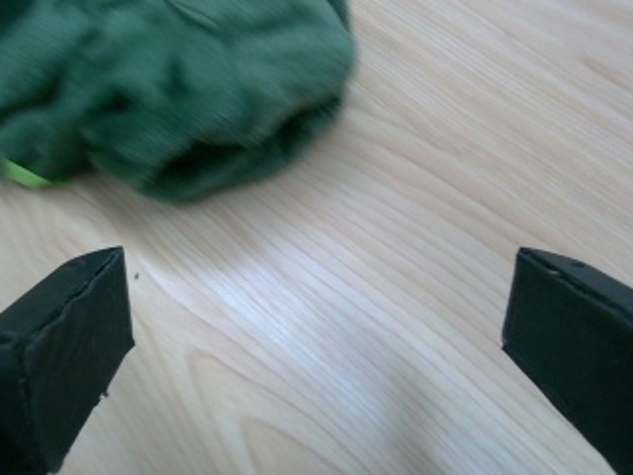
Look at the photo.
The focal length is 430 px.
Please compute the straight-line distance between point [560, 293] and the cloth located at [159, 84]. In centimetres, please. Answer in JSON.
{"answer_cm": 11.6}
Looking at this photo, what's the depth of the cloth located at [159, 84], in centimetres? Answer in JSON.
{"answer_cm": 12.6}
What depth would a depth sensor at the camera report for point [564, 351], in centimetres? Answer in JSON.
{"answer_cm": 7.8}
